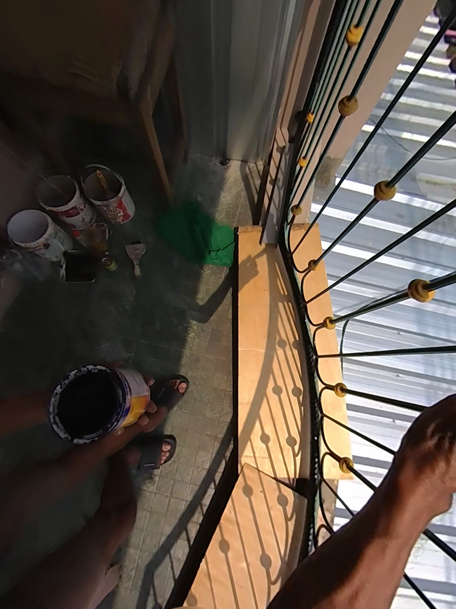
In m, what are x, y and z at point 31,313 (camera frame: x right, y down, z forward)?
(-0.972, 0.046, 1.202)

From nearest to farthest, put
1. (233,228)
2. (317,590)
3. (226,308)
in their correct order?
1. (317,590)
2. (226,308)
3. (233,228)

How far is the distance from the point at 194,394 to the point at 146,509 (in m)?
0.495

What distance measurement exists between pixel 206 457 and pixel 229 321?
0.616m

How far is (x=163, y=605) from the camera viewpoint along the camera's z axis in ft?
3.117

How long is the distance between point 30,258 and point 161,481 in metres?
1.194

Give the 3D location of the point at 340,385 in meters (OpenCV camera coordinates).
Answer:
(0.329, 0.236, 0.712)

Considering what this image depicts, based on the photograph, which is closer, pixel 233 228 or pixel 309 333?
pixel 309 333

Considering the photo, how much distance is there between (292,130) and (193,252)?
83.9 centimetres

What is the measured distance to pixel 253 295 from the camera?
1088 millimetres

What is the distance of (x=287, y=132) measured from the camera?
131.0 cm

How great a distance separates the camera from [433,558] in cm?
129.2

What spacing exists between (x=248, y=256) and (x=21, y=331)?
1.184 metres

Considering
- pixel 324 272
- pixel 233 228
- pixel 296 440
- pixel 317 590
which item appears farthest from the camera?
pixel 233 228

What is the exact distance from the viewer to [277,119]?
4.086ft

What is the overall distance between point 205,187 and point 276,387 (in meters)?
1.132

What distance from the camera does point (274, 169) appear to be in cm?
128.7

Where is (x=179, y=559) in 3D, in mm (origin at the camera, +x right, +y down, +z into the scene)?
(-199, 1035, 992)

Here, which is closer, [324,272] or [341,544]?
[341,544]

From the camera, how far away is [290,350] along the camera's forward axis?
3.351 ft

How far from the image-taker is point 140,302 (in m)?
1.235

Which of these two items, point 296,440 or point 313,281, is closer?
point 296,440

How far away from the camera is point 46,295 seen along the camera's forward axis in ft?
3.924
